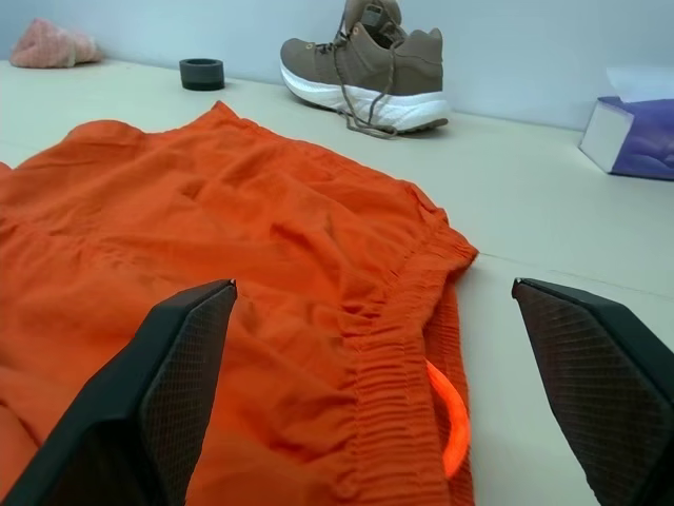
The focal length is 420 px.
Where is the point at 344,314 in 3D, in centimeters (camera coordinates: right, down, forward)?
(0.6, 3.1, 20.8)

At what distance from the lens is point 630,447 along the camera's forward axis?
63mm

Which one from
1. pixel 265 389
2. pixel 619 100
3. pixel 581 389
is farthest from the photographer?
pixel 619 100

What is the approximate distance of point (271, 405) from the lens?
15.3cm

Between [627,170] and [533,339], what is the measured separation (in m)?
0.439

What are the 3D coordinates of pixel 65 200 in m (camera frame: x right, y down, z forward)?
(-0.179, -0.035, 0.275)

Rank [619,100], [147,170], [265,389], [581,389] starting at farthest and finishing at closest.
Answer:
[619,100], [147,170], [265,389], [581,389]

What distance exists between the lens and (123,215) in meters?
0.268

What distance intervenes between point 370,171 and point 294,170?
0.064 meters

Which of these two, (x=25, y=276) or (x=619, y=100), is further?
(x=619, y=100)

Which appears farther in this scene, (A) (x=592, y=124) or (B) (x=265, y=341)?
(A) (x=592, y=124)

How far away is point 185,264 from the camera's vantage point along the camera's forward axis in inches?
9.37

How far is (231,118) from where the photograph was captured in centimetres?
43.6

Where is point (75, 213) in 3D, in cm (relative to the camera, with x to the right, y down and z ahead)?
(-16.6, -2.6, 26.5)

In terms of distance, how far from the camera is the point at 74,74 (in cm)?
64.7

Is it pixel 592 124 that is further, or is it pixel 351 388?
pixel 592 124

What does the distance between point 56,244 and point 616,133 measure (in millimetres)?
512

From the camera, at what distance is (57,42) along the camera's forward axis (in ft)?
2.162

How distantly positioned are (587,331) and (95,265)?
224 mm

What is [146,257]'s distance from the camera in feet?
0.774

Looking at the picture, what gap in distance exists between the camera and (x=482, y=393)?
17.5 centimetres

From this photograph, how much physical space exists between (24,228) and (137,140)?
0.155 m

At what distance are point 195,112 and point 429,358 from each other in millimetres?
446
